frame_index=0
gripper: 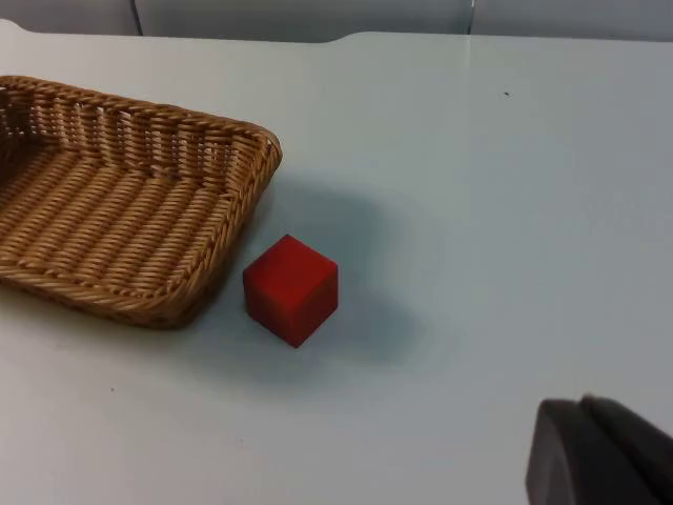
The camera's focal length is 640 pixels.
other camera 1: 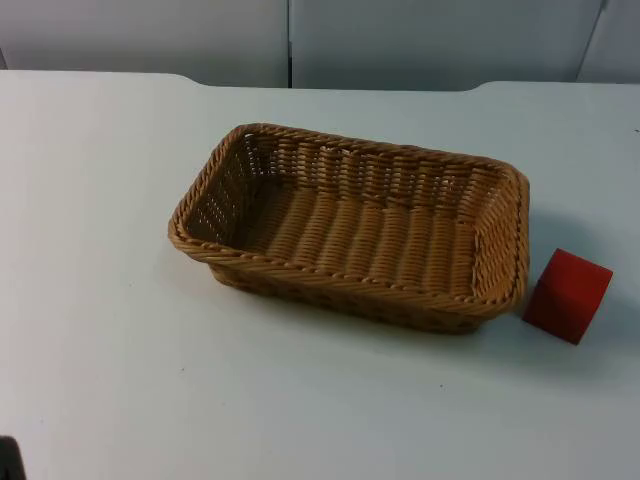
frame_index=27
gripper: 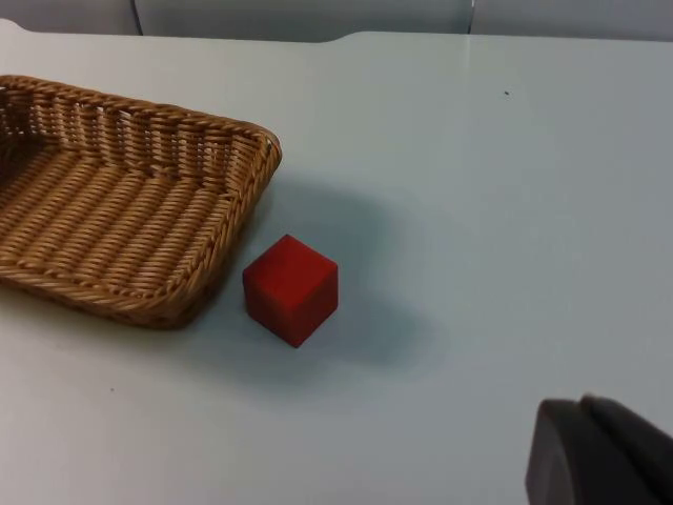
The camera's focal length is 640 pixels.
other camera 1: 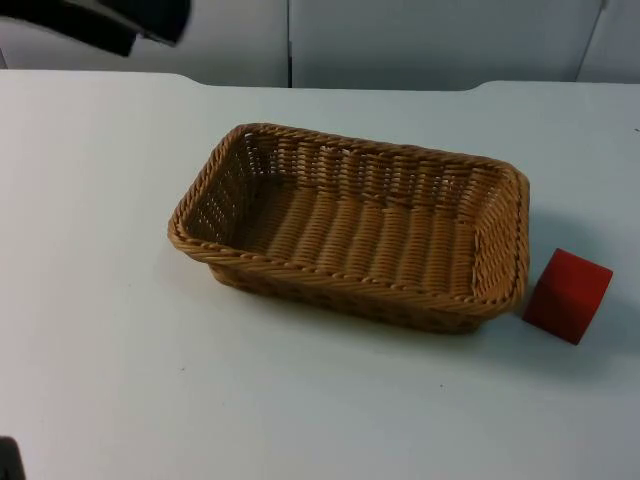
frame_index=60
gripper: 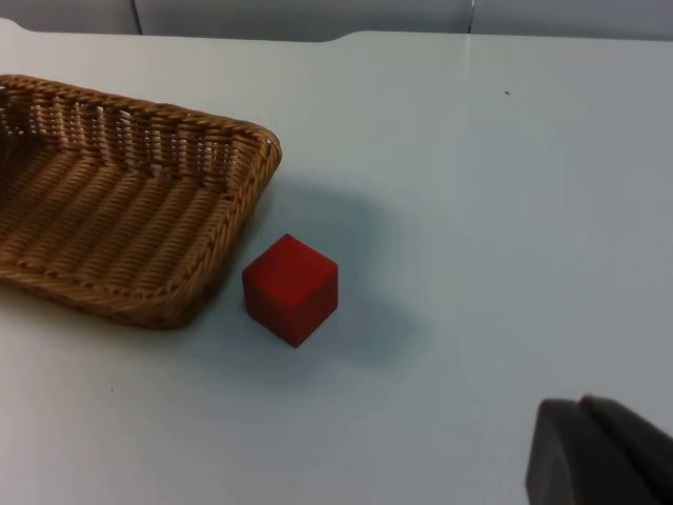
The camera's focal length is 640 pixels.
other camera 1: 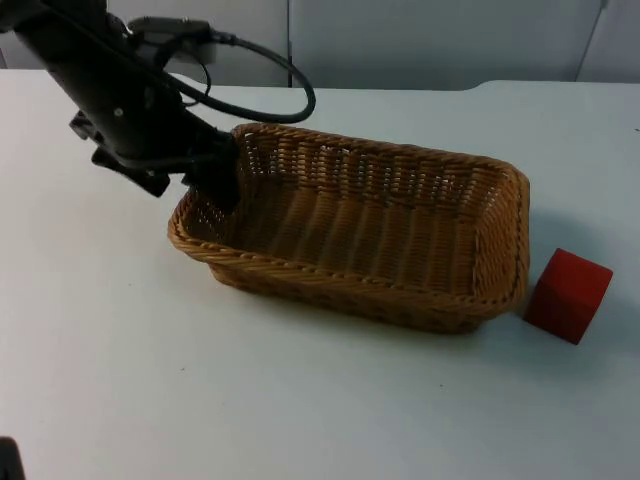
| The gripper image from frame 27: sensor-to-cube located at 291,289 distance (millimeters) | 432 |
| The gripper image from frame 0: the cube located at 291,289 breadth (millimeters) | 69 |
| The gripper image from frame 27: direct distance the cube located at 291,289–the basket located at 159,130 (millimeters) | 209 |
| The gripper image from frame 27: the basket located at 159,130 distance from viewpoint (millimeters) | 544 |
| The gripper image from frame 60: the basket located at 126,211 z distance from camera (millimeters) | 540 |
